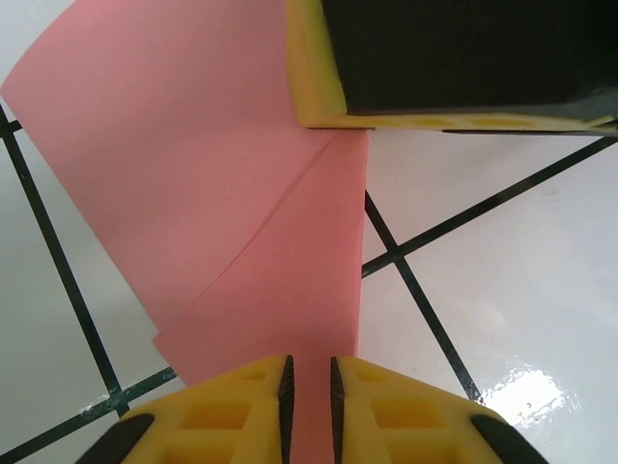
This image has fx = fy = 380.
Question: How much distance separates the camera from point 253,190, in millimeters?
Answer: approx. 129 millimeters

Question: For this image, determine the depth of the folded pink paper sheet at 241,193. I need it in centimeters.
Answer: approx. 12.9 centimeters

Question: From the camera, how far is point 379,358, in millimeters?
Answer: approx. 123 millimeters

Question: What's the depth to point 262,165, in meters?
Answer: approx. 0.131 meters

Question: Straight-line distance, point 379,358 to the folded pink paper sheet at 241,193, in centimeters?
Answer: approx. 7.0 centimeters

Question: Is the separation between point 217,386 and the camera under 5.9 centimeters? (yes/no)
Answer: no

